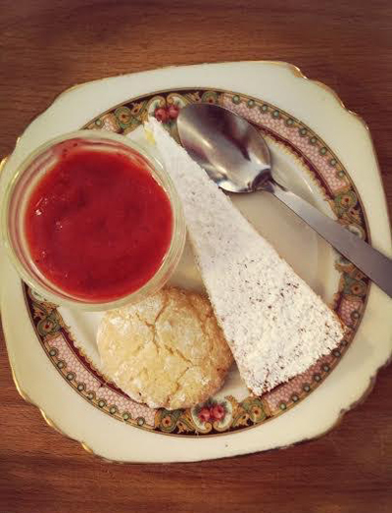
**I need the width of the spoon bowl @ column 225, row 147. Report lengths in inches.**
1.1 inches.

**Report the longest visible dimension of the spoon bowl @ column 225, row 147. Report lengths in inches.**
2.0 inches.

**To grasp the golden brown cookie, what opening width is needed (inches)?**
2.3 inches.

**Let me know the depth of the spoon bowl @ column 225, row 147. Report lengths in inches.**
14.1 inches.

